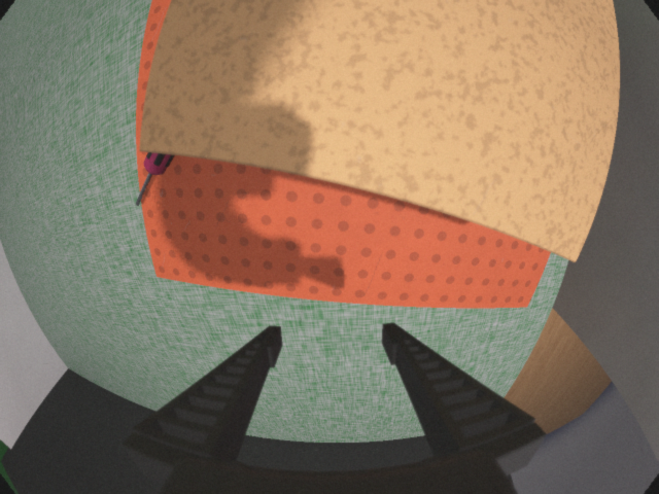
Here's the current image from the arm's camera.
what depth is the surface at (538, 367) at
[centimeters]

135.4 centimeters

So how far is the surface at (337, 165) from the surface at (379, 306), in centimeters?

14.3 centimeters

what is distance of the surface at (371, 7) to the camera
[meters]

0.047 meters

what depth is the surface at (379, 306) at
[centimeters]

18.7 centimeters

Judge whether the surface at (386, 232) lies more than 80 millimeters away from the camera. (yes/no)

yes

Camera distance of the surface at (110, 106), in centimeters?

12.7 centimeters

